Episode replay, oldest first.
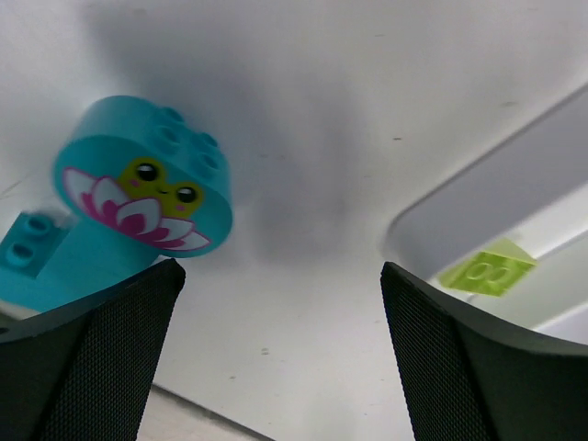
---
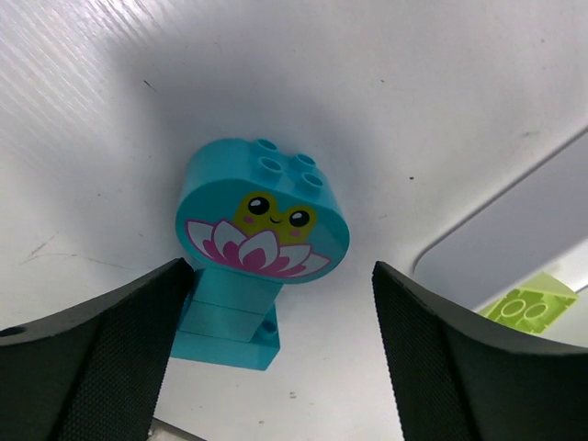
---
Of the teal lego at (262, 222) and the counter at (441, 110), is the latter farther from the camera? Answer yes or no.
yes

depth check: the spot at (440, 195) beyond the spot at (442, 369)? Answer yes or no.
yes

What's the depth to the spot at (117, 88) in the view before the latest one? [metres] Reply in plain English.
Close to 0.128 m.

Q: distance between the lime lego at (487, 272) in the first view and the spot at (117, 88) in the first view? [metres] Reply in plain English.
~0.201 m

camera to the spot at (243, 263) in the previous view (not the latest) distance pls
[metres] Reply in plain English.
0.196 m.

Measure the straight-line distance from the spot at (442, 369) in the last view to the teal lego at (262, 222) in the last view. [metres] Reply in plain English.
0.064 m or so.

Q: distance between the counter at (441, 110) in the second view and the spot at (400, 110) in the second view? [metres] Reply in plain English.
Best guess: 0.017 m.

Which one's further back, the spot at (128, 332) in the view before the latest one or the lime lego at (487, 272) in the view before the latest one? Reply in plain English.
I'd go with the lime lego at (487, 272) in the view before the latest one.

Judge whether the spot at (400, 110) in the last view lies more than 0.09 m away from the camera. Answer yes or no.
yes

